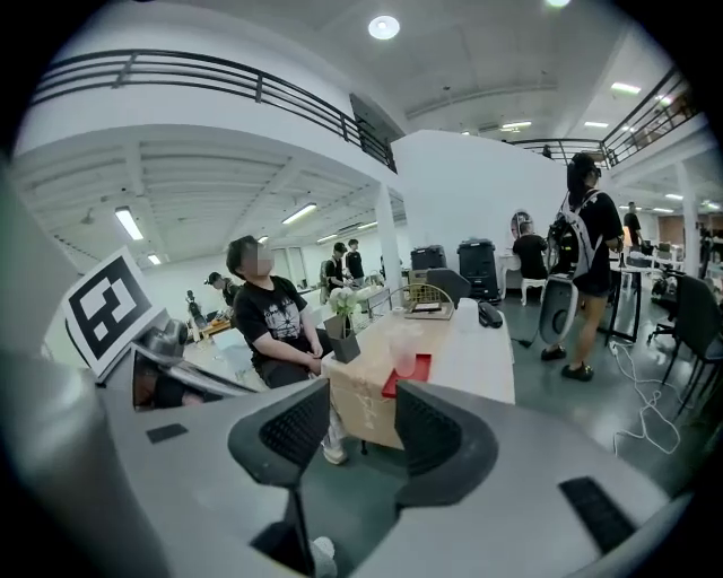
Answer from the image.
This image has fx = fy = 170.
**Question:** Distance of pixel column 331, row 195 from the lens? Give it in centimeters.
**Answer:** Around 331.7 centimeters.

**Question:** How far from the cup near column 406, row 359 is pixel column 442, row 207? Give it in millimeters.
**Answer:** ~3399 millimeters

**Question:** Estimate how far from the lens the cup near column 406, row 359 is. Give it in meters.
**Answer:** 0.442 meters or so.

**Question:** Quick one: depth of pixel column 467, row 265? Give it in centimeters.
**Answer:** Approximately 246.8 centimeters.

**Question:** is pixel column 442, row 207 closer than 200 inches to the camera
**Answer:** Yes

